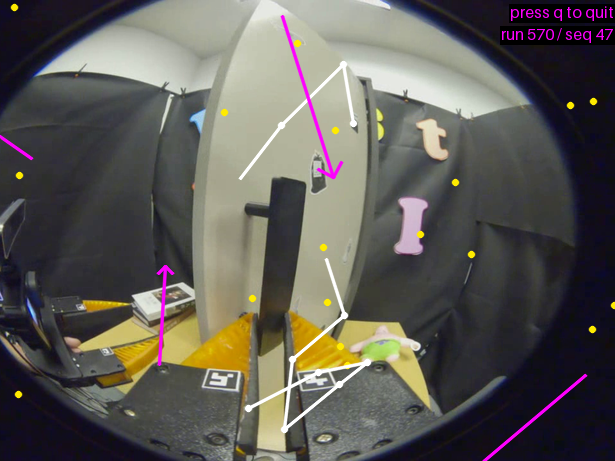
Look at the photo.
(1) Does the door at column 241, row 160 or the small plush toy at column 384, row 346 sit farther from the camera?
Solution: The small plush toy
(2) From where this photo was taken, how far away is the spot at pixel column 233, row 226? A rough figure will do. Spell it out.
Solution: Twelve centimetres
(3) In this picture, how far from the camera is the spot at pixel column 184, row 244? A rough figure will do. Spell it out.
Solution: Eighty-seven centimetres
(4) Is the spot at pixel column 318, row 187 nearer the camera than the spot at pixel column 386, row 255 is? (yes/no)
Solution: Yes
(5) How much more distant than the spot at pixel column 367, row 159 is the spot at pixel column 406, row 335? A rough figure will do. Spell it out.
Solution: Sixty-one centimetres
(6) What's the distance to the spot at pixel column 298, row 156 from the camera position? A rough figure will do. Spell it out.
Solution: Seventeen centimetres
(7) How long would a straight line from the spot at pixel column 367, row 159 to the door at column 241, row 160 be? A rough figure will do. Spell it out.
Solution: Twenty-seven centimetres
